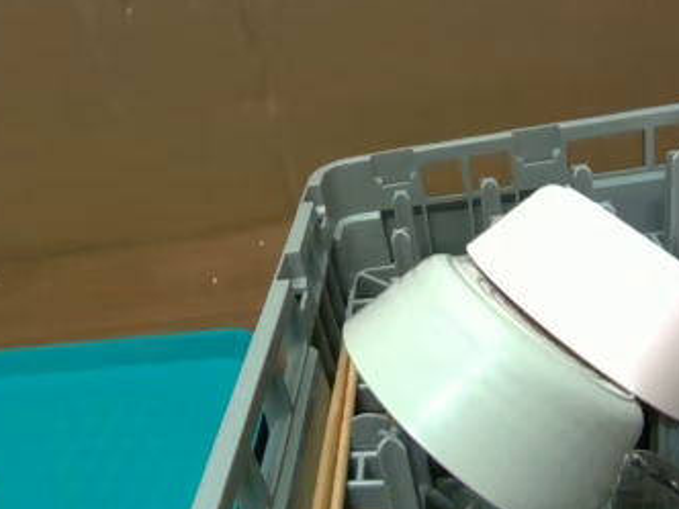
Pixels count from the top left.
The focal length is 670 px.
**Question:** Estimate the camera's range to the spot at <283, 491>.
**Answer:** Its depth is about 26.4 cm.

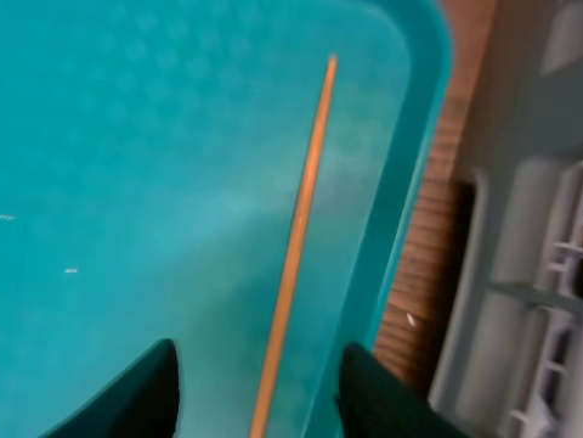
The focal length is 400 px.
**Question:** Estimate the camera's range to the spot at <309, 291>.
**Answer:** Its depth is about 20.3 cm.

